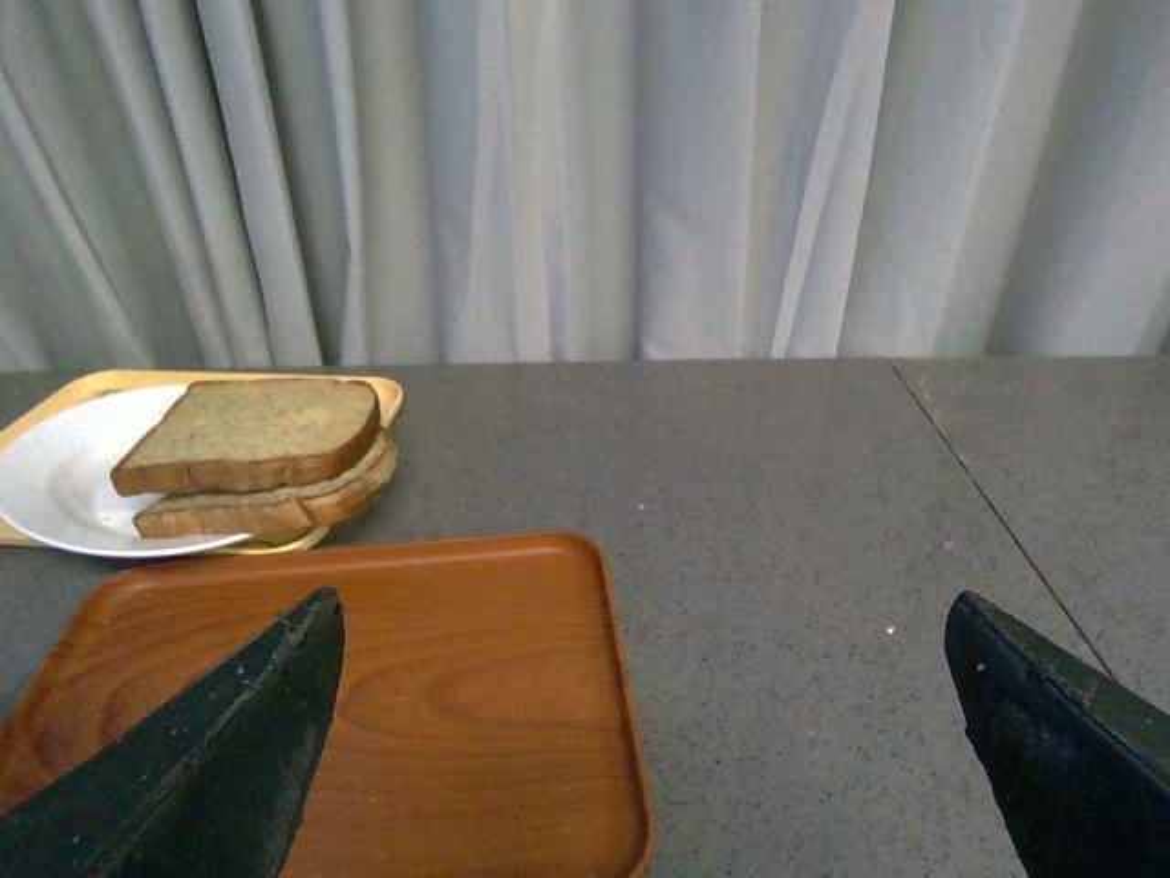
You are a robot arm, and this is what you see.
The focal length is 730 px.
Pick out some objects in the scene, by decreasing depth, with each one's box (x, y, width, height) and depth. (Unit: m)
1. white curtain: [0, 0, 1170, 369]; 0.594 m
2. white plate: [0, 384, 249, 174]; 0.504 m
3. bread slice: [110, 379, 270, 117]; 0.463 m
4. bread slice: [133, 430, 264, 108]; 0.435 m
5. brown tray: [0, 534, 654, 344]; 0.358 m

